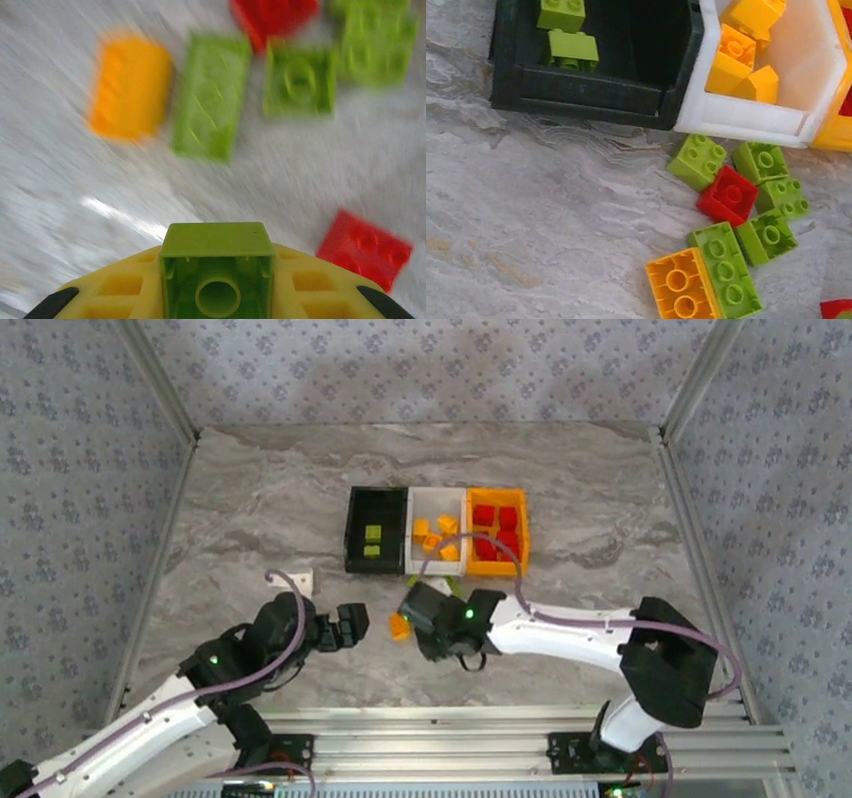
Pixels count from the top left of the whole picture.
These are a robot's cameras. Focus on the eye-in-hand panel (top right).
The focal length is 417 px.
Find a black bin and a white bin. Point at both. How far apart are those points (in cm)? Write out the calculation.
Black bin: pixel (583, 96), depth ~ 25.4 cm
White bin: pixel (747, 122), depth ~ 30.0 cm
Difference in the image plane ~ 11.5 cm
Depth difference = 30.0 - 25.4 = 4.6 cm
Straight-line distance = sqrt(difference in the image plane**2 + depth difference**2) = sqrt(11.5**2 + 4.6**2) = 12.4 cm
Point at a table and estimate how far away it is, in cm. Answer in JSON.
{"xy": [434, 244], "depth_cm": 22.8}
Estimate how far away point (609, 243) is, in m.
0.267
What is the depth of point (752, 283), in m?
0.278
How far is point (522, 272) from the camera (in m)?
0.240
